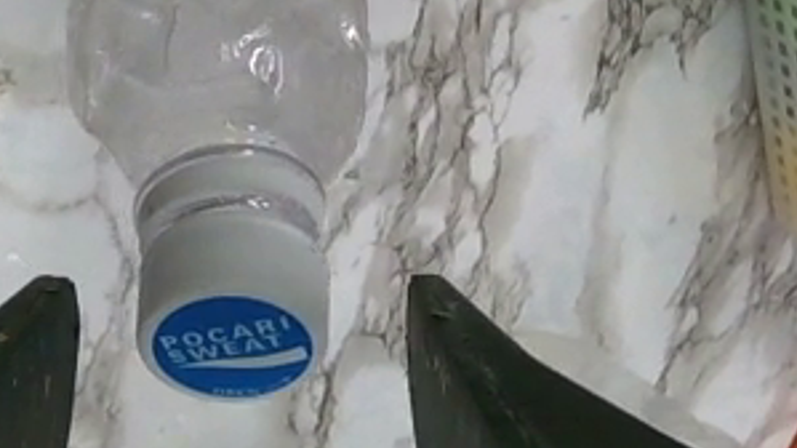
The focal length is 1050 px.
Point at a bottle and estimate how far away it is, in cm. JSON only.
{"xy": [217, 57], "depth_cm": 17.3}
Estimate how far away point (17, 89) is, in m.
0.382
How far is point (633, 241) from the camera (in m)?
0.511
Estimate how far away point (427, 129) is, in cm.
45.1
